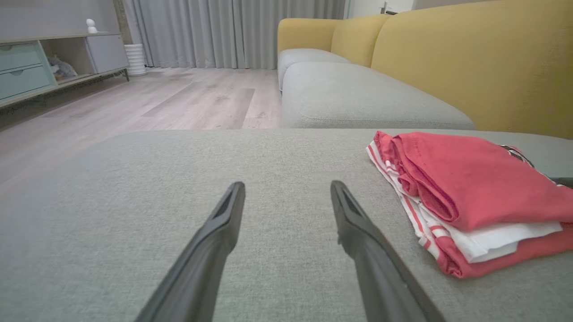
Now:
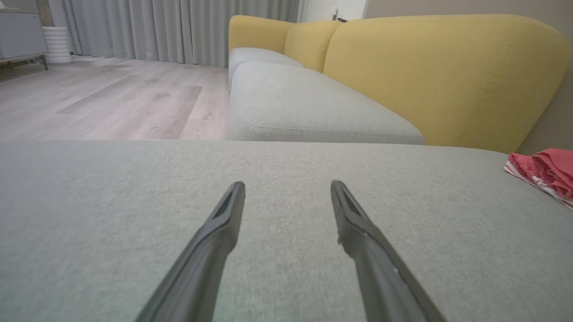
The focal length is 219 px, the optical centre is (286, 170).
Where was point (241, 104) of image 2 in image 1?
[297, 101]
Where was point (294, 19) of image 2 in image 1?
[341, 16]
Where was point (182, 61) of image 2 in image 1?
[236, 67]
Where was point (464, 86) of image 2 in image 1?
[517, 72]
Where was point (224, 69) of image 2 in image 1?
[274, 71]
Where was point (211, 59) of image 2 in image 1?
[261, 63]
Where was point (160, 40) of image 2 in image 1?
[217, 48]
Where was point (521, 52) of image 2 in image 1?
out of view
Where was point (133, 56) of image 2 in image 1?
[194, 65]
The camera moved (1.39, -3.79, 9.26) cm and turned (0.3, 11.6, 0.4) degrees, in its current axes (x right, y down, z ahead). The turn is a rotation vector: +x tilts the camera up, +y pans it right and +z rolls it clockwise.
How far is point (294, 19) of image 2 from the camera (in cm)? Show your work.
Match in image 1: (341, 16)
Lens distortion: small
With the camera's turn undone = (341, 16) rotated by (-0.3, -11.6, -0.4) degrees = (294, 22)
Disparity in y = 22 − 19 = 3 px, too small to triangulate
Depth ≈ 311.3 cm
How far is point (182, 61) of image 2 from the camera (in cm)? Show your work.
Match in image 1: (236, 67)
Lens distortion: small
With the camera's turn undone = (236, 67) rotated by (-0.3, -11.6, -0.4) degrees = (186, 62)
Disparity in x = 186 − 182 = 4 px, too small to triangulate
Depth ≈ 308.2 cm
